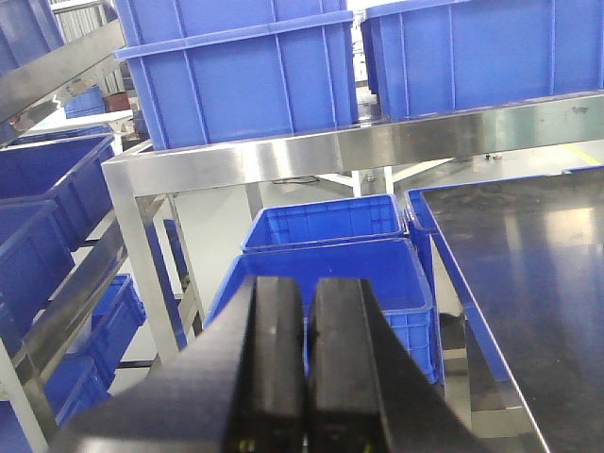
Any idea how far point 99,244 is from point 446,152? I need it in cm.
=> Approximately 80 cm.
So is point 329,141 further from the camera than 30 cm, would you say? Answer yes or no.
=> Yes.
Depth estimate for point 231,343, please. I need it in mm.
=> Approximately 85 mm.
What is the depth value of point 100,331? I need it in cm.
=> Approximately 122 cm.
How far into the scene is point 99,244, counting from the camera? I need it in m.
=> Approximately 1.08 m.
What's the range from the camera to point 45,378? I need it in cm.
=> Approximately 87 cm.
